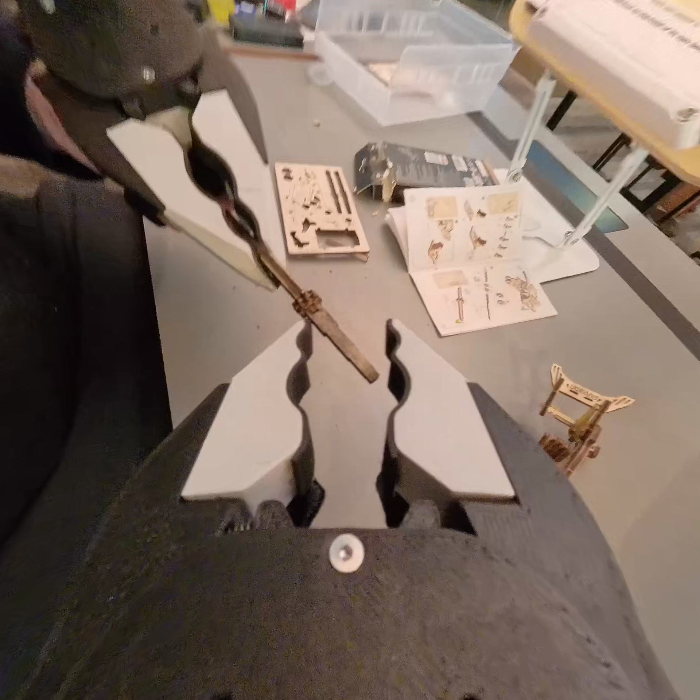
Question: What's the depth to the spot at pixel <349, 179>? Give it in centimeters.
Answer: 40.6

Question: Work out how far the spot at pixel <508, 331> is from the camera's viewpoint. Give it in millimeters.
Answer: 327

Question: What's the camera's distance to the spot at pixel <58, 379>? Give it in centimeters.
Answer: 21.4

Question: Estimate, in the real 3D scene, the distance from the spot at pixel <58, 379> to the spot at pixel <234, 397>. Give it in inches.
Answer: 8.7

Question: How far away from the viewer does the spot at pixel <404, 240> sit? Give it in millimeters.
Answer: 343

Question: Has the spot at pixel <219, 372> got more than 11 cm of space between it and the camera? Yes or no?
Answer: Yes.

